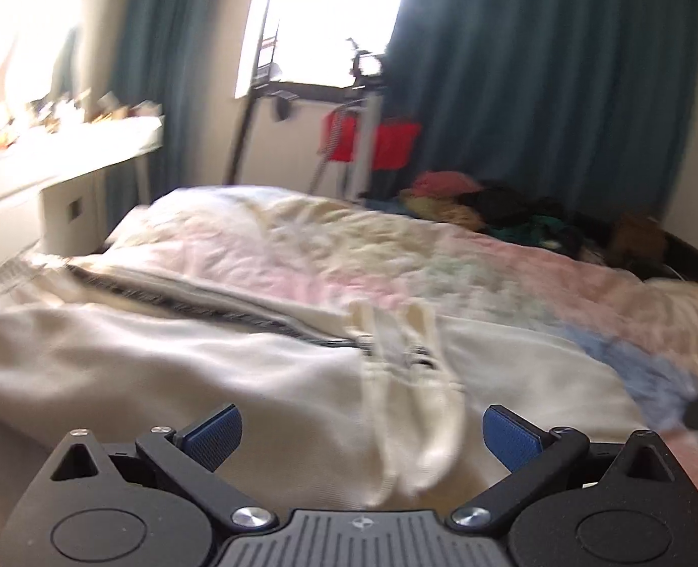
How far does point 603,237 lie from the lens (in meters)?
1.686

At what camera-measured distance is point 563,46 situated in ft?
4.412

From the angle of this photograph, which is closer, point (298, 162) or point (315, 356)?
point (315, 356)

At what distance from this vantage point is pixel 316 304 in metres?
0.454

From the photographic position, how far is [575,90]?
1.432m

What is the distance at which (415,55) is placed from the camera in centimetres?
146.1

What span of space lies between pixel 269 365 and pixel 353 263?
12.81 inches

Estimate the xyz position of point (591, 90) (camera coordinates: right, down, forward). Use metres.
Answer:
(1.191, -1.011, 1.418)

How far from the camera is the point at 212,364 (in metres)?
0.249

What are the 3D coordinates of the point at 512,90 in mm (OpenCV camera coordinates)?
(756, -936, 1500)

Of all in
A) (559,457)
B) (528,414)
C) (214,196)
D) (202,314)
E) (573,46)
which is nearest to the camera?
(559,457)

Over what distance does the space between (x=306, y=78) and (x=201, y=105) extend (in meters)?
0.556

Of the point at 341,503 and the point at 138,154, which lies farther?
the point at 138,154

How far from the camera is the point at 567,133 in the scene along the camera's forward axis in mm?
1536

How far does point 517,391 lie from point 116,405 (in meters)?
0.320

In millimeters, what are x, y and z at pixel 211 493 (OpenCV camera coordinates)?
(-29, 42, 65)

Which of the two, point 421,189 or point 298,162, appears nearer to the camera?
point 421,189

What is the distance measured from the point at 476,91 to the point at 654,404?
5.163 ft

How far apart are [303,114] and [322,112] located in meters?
0.092

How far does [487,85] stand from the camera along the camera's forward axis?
1.503 metres

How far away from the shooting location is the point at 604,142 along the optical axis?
1.531 m

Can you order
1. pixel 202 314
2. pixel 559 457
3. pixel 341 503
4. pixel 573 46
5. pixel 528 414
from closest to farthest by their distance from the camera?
pixel 559 457, pixel 341 503, pixel 528 414, pixel 202 314, pixel 573 46

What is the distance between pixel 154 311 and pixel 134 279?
0.044m
